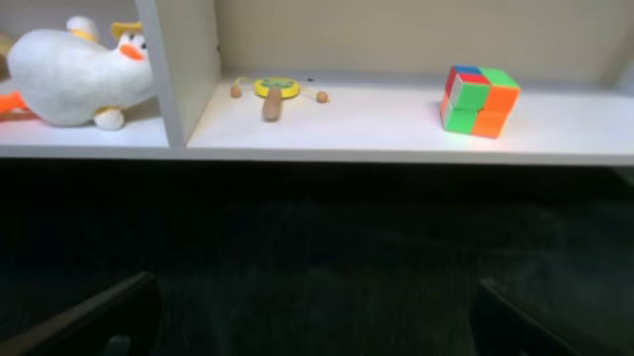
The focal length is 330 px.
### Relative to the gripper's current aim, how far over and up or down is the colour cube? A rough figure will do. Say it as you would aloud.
Fourteen centimetres to the right and one centimetre up

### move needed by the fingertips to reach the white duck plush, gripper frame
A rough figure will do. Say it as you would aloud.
Eighteen centimetres to the left, three centimetres up and seventeen centimetres forward

